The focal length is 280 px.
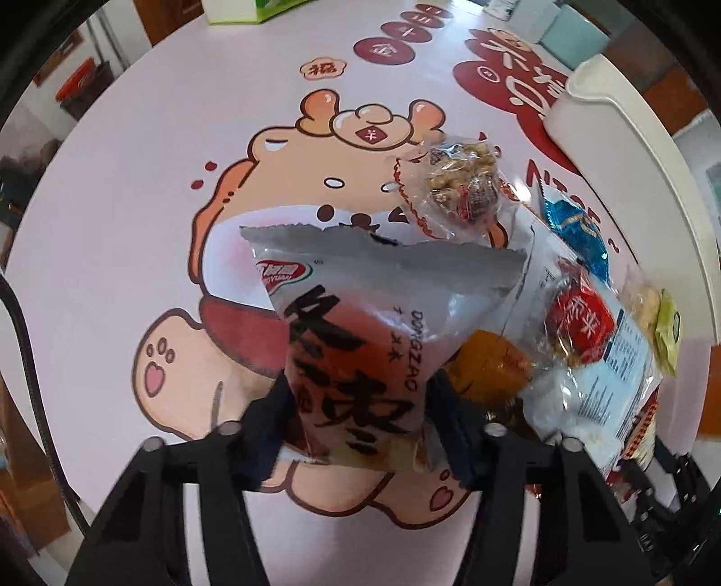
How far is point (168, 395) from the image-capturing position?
114 millimetres

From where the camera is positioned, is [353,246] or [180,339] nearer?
[353,246]

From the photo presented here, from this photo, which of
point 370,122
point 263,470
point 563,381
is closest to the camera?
point 263,470

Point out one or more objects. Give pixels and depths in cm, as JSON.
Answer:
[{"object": "nut bag", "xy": [460, 185], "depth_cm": 11.9}, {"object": "blue packet", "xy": [577, 230], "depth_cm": 13.1}, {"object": "pink printed table", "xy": [135, 189], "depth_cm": 12.8}, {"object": "red candy", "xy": [581, 325], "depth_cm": 9.9}, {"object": "silver jujube snack bag", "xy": [356, 343], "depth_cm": 7.8}]

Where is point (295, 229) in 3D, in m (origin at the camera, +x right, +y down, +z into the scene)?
(-0.020, -0.024, 0.085)

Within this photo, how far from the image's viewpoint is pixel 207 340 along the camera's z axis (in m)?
0.121

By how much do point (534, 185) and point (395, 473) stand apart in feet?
0.682

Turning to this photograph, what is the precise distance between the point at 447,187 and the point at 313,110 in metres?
0.105

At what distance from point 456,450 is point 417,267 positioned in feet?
0.188

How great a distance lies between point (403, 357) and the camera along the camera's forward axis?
0.078 meters

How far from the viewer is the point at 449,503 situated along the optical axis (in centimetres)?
12.1

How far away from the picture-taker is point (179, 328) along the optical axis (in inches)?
4.73

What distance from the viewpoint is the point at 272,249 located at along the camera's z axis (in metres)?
0.084

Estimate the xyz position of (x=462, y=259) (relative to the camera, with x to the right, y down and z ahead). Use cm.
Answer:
(3.2, -1.4, 7.9)

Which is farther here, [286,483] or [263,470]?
[286,483]

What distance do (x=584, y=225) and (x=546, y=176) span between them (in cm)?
6.3

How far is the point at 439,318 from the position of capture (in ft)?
0.250

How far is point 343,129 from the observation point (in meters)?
0.147
